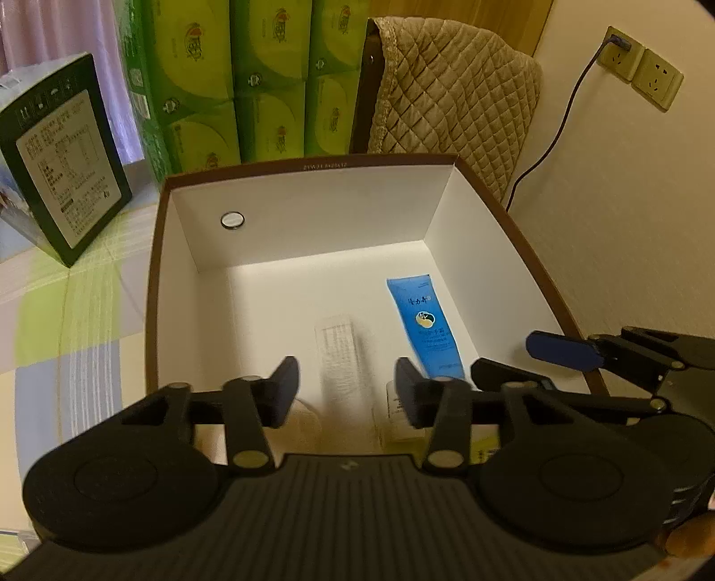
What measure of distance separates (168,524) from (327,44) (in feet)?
1.224

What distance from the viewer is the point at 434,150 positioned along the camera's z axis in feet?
1.744

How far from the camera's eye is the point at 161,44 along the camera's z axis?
0.563 feet

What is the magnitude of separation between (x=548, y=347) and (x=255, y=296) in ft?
0.788

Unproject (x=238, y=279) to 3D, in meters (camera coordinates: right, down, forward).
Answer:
(-0.103, -0.003, 0.301)

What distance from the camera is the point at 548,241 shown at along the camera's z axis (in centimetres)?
66.4

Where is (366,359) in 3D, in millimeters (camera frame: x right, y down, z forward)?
(15, 64, 274)

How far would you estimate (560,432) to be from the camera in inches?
2.37

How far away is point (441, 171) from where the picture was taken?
0.277 meters

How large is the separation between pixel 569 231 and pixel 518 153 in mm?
207

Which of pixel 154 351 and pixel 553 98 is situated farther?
pixel 553 98

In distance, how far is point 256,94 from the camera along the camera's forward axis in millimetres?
270

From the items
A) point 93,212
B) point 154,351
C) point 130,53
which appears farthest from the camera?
point 93,212

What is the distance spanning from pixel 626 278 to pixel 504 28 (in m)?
0.537

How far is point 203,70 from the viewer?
0.705ft

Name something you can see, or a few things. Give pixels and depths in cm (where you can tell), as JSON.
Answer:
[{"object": "checked cloth", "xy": [67, 322], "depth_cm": 24.5}, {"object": "white ribbed pack", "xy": [340, 358], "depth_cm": 23.7}, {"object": "brown-rimmed box", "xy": [154, 286], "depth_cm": 16.5}, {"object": "blue tube", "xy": [425, 326], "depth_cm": 29.1}, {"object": "dark carton", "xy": [58, 157]}]

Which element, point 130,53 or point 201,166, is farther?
point 201,166

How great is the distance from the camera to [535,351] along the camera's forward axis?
7.11 inches
